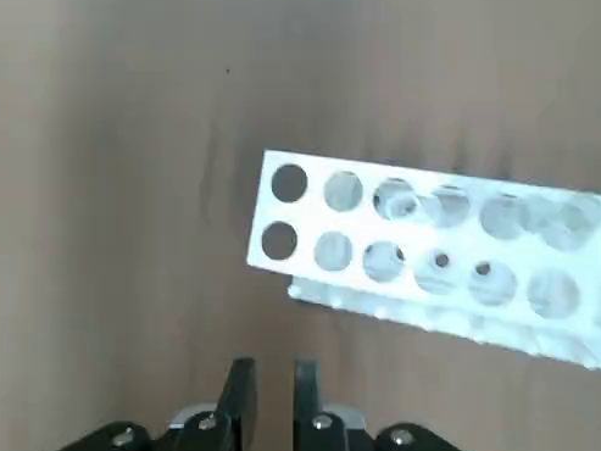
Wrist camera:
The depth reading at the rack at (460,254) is 23.9 centimeters.
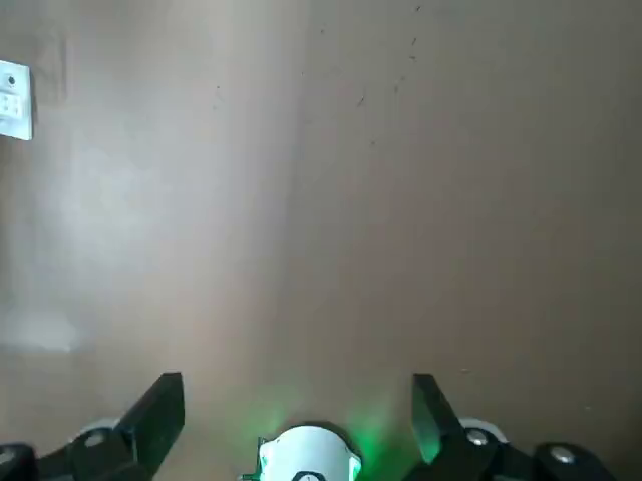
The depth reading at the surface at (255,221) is 58.2 centimeters.
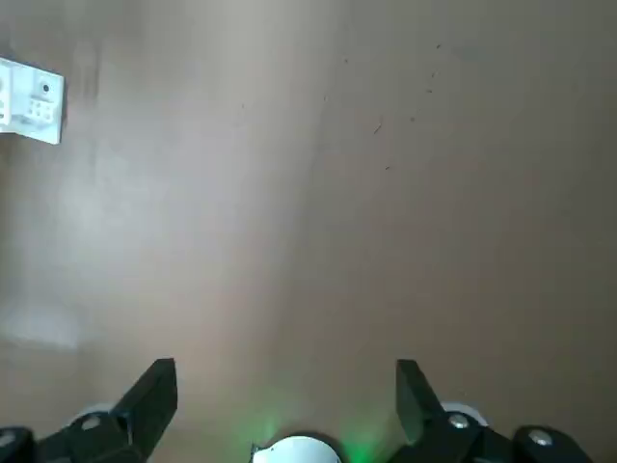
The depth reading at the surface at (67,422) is 71.4 centimeters.
